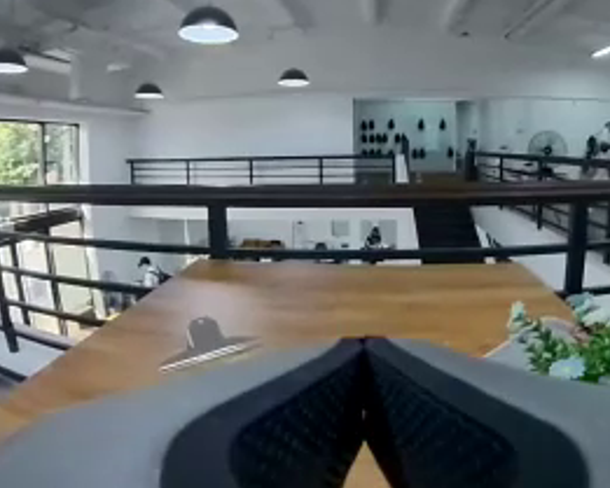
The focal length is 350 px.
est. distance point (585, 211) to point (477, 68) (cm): 614
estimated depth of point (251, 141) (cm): 710
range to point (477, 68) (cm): 566
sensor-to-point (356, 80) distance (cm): 620
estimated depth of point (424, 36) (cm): 571
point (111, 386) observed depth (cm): 57
